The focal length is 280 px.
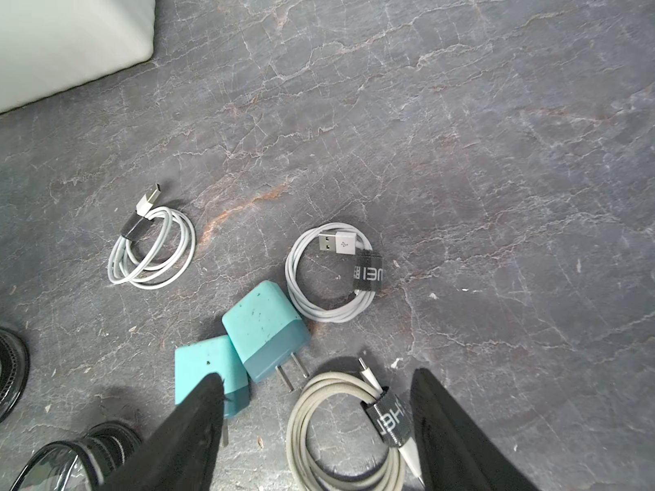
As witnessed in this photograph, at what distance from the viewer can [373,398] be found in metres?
0.167

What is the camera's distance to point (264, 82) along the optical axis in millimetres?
245

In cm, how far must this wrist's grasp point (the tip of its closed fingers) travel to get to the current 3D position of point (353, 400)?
9.7

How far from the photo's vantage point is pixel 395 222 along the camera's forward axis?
0.655ft

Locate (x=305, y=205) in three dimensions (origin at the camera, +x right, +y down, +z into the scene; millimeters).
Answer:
(-18, -30, 214)

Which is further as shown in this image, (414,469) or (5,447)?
(5,447)

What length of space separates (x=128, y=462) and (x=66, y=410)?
0.235 meters

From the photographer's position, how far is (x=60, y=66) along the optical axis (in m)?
0.254

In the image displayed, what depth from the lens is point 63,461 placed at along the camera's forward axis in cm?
18.7

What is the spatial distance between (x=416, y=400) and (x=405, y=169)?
0.505 ft

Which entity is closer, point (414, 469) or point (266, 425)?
point (414, 469)

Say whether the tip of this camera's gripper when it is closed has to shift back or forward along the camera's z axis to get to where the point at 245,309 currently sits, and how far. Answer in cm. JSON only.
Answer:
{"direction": "forward", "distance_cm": 8.1}

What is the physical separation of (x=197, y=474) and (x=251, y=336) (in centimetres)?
9.4

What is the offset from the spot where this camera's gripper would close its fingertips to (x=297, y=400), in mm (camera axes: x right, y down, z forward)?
(-16, 48, 89)

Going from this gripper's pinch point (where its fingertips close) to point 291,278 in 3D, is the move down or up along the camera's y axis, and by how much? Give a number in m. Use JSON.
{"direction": "up", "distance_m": 0.027}

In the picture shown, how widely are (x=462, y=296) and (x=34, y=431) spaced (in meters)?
0.339

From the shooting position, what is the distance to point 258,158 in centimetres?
22.9

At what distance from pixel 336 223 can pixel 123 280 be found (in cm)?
16.8

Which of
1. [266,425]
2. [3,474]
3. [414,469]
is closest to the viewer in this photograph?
[414,469]

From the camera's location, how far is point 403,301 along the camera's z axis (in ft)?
0.616

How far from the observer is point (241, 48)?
25.8 cm

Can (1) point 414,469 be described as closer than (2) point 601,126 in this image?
Yes

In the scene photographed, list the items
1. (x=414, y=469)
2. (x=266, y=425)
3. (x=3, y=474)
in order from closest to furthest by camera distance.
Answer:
(x=414, y=469) → (x=266, y=425) → (x=3, y=474)

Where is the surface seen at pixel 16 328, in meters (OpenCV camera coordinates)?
(-0.280, 0.070, 0.233)

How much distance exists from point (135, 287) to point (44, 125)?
0.224 m

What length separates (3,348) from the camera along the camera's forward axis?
0.214 meters

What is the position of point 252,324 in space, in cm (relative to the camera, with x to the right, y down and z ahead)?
(-4.8, 4.6, 17.4)
